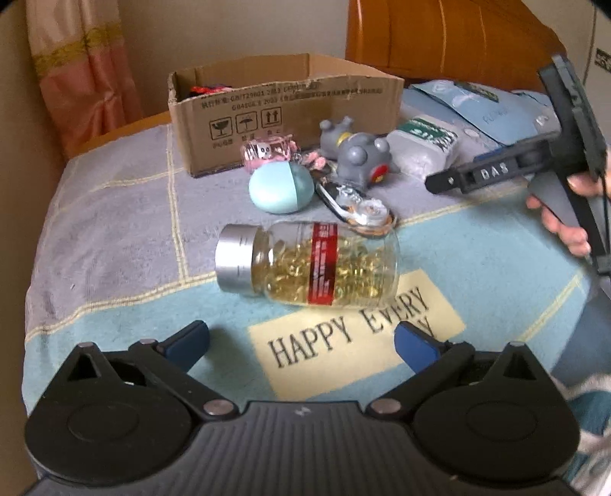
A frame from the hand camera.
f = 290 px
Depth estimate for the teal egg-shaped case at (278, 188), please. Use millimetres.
Depth: 207 millimetres.

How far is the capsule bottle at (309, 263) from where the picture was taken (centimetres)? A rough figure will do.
About 14 centimetres.

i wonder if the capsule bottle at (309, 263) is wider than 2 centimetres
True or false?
true

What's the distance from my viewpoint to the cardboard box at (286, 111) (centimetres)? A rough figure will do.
It's about 24 centimetres away.

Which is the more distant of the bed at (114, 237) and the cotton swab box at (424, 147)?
The cotton swab box, I'd say.

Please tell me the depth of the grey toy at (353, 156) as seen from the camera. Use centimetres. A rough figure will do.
That's 22 centimetres.

